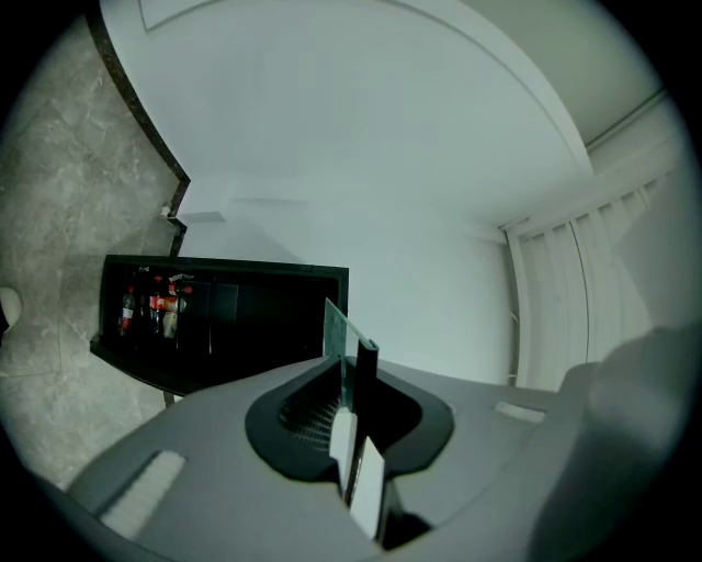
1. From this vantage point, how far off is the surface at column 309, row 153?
684 mm
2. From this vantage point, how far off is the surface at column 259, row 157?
670 mm
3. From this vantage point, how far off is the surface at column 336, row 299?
491 mm
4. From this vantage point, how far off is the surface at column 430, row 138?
582 mm
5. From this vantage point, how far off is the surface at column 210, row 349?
610 mm
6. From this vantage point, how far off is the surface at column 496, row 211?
1028 mm
